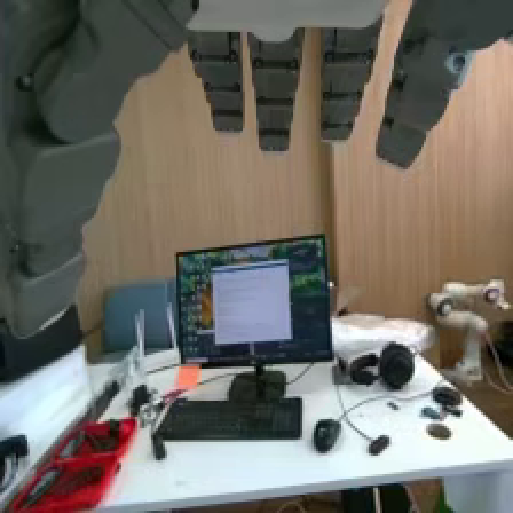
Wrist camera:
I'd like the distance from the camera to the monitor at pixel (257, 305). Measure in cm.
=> 109.6
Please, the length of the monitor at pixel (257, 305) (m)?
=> 0.529
